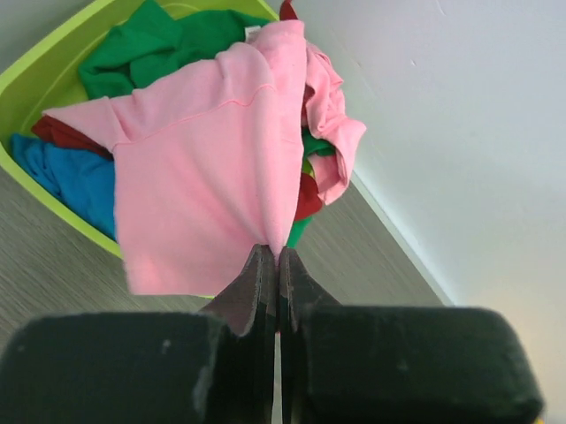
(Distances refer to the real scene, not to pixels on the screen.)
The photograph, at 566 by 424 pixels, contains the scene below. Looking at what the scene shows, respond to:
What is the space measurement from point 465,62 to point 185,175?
15.29 inches

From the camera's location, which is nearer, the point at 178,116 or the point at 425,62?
the point at 178,116

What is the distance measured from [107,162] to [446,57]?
39.4cm

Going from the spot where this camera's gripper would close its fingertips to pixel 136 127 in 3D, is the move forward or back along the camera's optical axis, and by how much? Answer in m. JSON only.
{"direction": "forward", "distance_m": 0.036}

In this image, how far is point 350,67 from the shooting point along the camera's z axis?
48.8 cm

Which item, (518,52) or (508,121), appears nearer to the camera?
(518,52)

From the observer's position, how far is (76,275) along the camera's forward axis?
33.4 centimetres

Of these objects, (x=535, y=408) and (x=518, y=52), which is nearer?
(x=535, y=408)

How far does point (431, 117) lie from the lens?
47.2 centimetres

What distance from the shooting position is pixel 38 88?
1.003 ft

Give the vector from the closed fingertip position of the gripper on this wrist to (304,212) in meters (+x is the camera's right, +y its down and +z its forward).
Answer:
(0.026, -0.020, 0.225)

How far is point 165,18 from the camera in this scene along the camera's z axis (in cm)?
40.6

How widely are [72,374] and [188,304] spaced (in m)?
0.380

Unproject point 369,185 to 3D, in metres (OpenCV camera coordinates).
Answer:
(0.149, -0.050, 0.606)

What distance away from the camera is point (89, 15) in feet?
1.047

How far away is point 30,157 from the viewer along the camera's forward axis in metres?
0.270

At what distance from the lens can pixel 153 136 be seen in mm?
179

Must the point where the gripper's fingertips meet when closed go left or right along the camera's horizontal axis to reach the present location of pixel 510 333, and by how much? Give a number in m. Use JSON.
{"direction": "right", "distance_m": 0.025}

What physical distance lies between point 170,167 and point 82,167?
0.498 feet

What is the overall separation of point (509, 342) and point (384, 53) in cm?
48.7

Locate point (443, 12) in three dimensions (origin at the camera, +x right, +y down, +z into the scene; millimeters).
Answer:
(180, -227, 387)

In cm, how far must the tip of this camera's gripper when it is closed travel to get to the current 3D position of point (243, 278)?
4.6

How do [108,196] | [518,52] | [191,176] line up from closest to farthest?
[191,176], [108,196], [518,52]

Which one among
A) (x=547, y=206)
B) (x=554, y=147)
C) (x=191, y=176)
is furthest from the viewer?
(x=547, y=206)

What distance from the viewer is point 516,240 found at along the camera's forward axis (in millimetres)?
527

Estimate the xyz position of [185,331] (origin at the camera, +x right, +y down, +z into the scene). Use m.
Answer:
(-0.009, 0.011, 0.033)

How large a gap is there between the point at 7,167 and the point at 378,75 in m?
0.430
